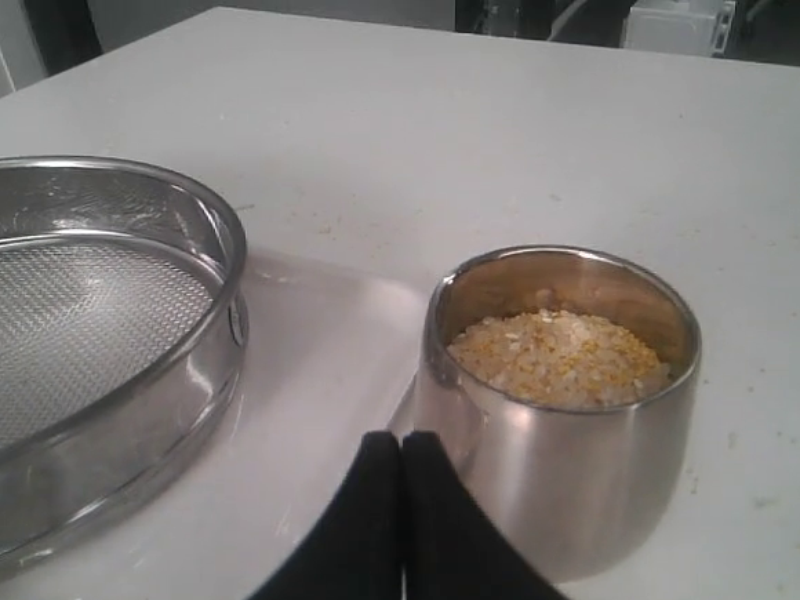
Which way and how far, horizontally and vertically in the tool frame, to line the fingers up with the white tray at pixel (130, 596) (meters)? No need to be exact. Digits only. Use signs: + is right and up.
(-0.07, -0.07)
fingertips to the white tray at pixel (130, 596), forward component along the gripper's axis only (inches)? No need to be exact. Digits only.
2
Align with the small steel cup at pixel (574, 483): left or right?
right
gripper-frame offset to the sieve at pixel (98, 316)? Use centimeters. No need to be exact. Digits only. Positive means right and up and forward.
(-13, -4, 17)
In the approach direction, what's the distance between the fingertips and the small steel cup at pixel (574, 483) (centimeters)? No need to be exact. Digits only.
4
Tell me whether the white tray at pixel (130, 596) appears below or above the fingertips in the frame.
Below.
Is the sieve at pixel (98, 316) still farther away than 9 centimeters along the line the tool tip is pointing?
Yes.
